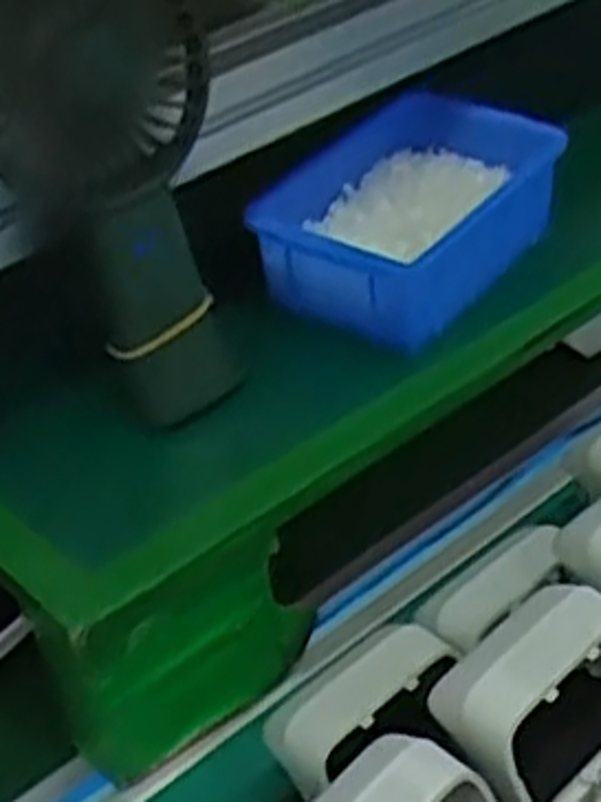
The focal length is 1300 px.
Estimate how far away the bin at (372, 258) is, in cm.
62.5
